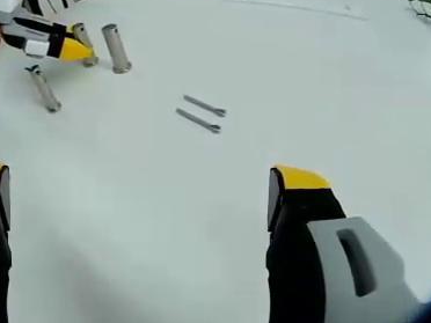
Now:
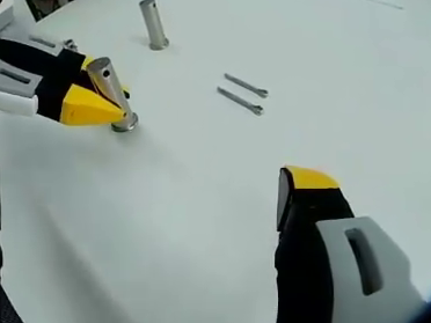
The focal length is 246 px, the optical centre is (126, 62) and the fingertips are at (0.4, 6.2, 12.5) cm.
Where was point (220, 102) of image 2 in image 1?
[179, 123]
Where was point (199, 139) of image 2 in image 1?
[158, 159]
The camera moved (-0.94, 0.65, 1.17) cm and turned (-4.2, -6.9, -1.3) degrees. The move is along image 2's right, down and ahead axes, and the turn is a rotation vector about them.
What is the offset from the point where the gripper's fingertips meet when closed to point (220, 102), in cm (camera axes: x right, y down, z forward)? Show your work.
Same point in image 1: (179, 123)
Lens distortion: too large to triangulate
Depth ≈ 20.9 cm
Right of the camera ≈ 8.5 cm
Down from the camera ≈ 3.7 cm
From the fingertips = (right, down, depth) - fingertips = (8.5, 3.7, 20.9) - (0.4, 6.2, 12.5) = (8.1, -2.5, 8.4) cm
Between the fingers? no
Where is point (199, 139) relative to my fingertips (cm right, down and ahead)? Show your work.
Same point in image 1: (158, 159)
Lens distortion: too large to triangulate
Depth ≈ 18.5 cm
Right of the camera ≈ 5.9 cm
Down from the camera ≈ 6.2 cm
From the fingertips = (right, down, depth) - fingertips = (5.9, 6.2, 18.5) - (0.4, 6.2, 12.5) = (5.5, 0.0, 6.0) cm
Between the fingers? no
